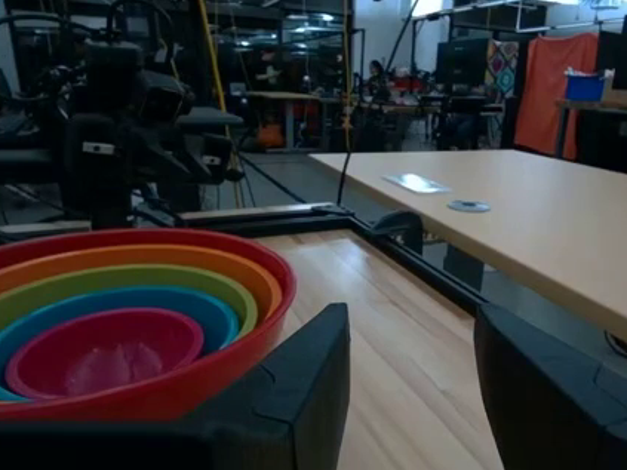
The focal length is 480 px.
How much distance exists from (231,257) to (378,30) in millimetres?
5628

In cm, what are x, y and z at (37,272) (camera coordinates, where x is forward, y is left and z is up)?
(39.6, 21.4, -2.9)

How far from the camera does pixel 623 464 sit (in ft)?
0.162

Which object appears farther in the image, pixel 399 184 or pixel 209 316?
pixel 399 184

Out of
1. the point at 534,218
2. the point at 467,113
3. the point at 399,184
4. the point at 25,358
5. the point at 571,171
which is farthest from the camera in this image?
the point at 467,113

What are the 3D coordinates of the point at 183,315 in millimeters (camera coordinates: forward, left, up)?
(378, 98, -61)

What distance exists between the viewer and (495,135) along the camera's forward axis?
4.470 meters

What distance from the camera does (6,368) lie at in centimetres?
32.4

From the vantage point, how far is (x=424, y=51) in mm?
5364

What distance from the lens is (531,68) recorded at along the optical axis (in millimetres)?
4015

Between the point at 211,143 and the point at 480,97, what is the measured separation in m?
4.240

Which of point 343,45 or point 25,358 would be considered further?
point 343,45

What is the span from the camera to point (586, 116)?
3.161m

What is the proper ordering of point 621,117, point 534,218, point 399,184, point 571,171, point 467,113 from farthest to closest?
1. point 467,113
2. point 621,117
3. point 571,171
4. point 399,184
5. point 534,218

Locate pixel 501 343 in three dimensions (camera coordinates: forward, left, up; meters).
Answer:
(0.083, -0.034, -0.020)

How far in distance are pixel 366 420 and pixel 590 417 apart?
0.321 m

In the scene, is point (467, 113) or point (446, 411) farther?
point (467, 113)

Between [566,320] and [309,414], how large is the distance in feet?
1.726

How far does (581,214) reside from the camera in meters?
0.790

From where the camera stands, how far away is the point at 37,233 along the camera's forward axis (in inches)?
28.80

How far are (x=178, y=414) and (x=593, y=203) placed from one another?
87.6 centimetres

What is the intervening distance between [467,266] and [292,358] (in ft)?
2.073

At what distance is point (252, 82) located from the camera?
208.71 inches
